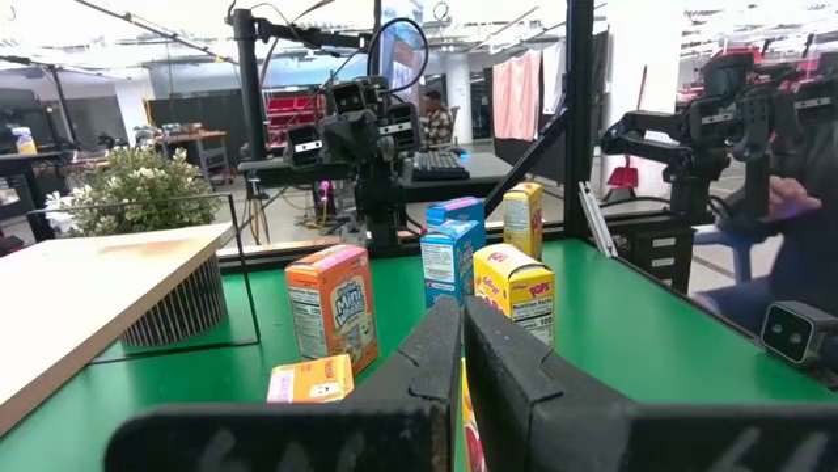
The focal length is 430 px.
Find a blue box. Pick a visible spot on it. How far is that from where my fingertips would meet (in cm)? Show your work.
Where the fingertips would meet: pixel (462, 314), depth ≈ 11.0 cm
Blue box: pixel (461, 209), depth ≈ 56.4 cm
Forward = object depth − fingertip depth = 56.4 − 11.0 = 45.4 cm
Right of the fingertips ≈ 4.1 cm
Down from the fingertips ≈ -6.0 cm
Distance = √(forward² + right² + down²) = √(45.4² + 4.1² + (-6.0)²) = 46.0 cm
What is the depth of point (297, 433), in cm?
3.5
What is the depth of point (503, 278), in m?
0.33
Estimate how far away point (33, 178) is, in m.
3.53
